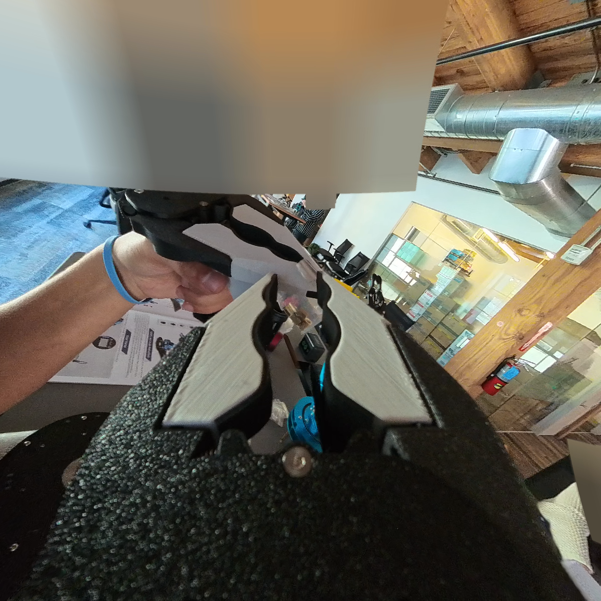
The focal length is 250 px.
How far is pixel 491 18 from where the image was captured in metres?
1.988

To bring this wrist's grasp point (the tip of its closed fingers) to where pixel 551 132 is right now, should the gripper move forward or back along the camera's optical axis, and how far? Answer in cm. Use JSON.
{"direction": "forward", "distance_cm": 176.3}

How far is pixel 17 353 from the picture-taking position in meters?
0.242

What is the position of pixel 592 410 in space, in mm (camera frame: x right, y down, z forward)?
(5516, 2076, 4770)

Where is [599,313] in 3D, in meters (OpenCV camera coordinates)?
(3.277, 0.139, 2.763)

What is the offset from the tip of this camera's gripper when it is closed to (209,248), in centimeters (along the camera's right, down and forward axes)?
(-5.5, -1.7, 0.2)

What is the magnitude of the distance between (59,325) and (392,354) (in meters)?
0.310

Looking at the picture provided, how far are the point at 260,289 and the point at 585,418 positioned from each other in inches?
300.21

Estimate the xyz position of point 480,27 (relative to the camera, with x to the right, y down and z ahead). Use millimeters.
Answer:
(1427, -2170, 2001)

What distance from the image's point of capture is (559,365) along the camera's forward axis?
10.181 feet

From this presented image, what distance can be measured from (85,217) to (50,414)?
11.453 ft

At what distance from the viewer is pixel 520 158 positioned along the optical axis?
83.35 inches

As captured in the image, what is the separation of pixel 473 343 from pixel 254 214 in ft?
8.841

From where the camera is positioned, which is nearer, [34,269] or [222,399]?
[222,399]

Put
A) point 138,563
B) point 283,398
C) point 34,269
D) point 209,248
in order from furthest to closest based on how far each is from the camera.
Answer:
point 34,269, point 283,398, point 209,248, point 138,563

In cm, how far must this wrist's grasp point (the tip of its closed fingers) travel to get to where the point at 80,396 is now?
43.2

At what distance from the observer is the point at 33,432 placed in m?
0.315

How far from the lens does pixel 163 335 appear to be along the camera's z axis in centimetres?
56.0

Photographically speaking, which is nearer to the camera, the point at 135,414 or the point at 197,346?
the point at 135,414

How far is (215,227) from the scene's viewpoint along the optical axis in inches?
6.73

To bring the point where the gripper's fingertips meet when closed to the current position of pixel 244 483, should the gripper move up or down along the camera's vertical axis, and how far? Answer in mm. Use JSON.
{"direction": "down", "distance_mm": 50}

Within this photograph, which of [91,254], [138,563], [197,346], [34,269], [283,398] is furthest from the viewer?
[34,269]

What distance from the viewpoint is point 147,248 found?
0.196m

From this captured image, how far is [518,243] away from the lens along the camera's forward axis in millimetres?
3563

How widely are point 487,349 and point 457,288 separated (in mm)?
2276

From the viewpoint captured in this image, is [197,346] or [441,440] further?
[197,346]

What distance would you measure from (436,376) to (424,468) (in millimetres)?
30
